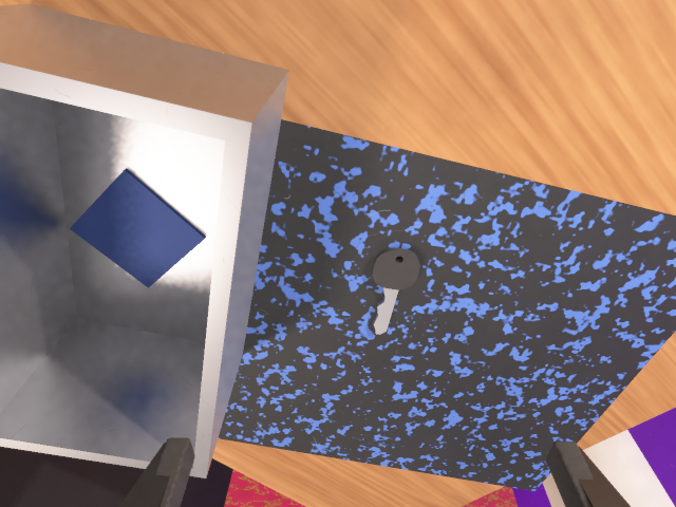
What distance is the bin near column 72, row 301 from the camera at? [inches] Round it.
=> 9 inches
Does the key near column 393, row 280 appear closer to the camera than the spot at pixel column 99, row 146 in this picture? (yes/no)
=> no
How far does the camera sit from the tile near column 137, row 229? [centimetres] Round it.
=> 21 centimetres
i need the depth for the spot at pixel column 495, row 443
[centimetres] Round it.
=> 30 centimetres
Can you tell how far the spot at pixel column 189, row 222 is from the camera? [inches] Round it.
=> 8 inches
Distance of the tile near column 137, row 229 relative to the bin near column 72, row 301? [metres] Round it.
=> 0.06 metres
